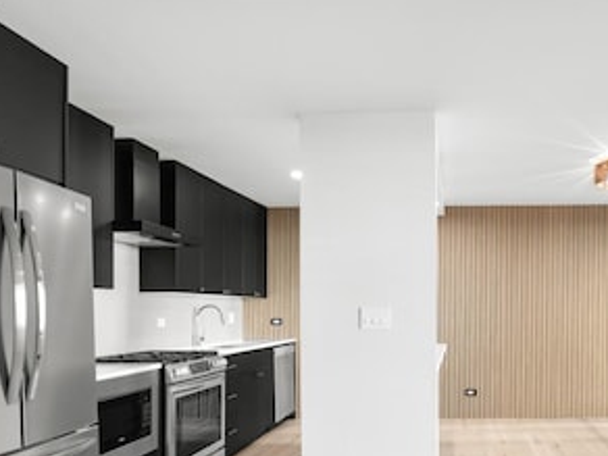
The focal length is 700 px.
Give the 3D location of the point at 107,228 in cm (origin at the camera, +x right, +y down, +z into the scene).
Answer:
(-119, 1, 444)

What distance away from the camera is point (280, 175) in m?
6.05

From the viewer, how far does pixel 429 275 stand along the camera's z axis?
3.87 meters

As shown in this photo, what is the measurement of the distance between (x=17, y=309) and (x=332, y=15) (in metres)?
1.60

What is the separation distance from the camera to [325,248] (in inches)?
157

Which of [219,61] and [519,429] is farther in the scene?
[519,429]

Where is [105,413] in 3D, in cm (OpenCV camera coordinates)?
(-100, 95, 358)

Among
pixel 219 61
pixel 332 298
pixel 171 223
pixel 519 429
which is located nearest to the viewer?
pixel 219 61

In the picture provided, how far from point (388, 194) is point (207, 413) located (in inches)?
81.0

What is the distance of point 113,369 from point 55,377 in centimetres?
118

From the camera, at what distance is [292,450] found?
19.0 ft

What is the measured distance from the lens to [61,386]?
2828 mm

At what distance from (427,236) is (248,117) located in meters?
1.28

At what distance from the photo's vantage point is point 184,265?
5.56 m

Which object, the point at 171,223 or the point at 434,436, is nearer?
the point at 434,436

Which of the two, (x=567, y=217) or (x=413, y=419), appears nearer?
(x=413, y=419)

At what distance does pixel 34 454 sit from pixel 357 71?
7.11 ft

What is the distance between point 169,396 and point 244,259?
2.81 meters

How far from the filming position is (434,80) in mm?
3501

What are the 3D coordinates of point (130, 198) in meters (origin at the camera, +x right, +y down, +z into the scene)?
(-1.11, -0.17, 4.67)

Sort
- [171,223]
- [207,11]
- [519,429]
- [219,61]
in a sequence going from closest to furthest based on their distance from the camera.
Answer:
[207,11]
[219,61]
[171,223]
[519,429]

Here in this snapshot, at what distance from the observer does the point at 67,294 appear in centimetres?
293

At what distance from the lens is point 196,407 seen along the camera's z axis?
4619mm
